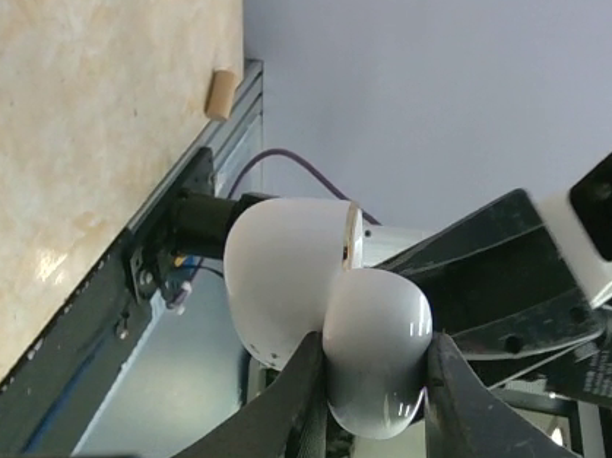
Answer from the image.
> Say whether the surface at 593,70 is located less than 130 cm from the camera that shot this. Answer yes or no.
yes
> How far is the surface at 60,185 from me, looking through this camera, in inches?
roughly 17.8 in
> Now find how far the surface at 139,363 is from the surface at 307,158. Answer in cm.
roughly 42.8 cm
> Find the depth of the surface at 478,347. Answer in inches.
roughly 9.9 in
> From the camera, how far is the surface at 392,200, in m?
roughly 0.948 m
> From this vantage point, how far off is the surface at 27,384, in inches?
roughly 17.6 in
